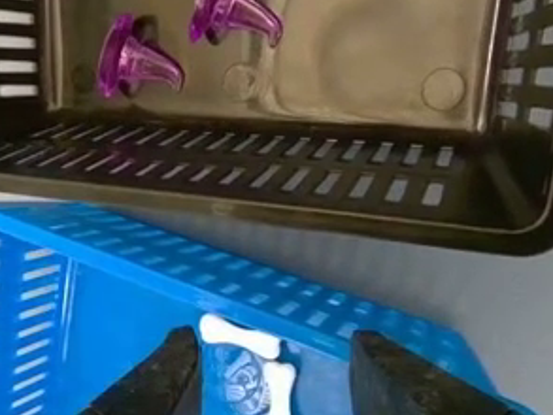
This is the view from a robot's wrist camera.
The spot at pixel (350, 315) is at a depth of one hundred forty-four millimetres.
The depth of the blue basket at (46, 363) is two hundred six millimetres.
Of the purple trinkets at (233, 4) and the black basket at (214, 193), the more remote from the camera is the purple trinkets.
